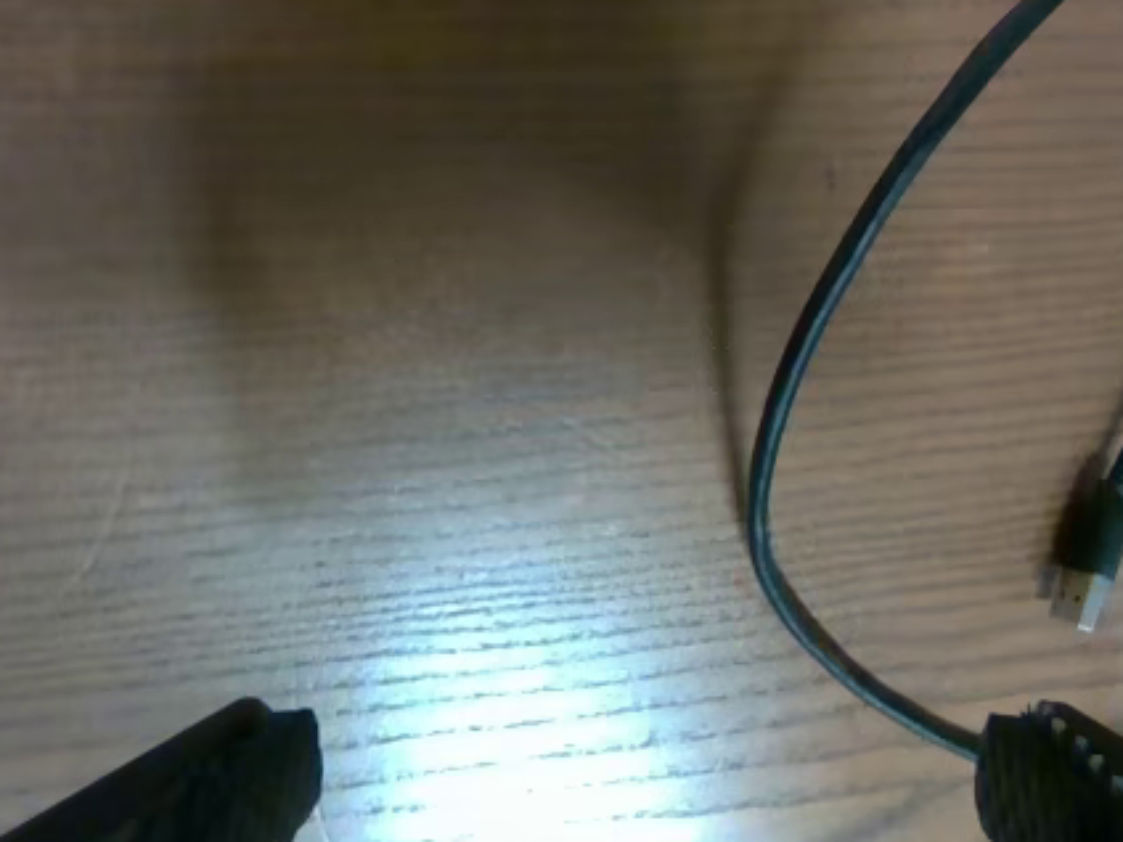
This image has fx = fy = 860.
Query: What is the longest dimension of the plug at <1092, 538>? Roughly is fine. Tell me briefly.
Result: Approximately 0.03 m.
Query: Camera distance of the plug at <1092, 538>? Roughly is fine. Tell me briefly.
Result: The depth is 0.20 m.
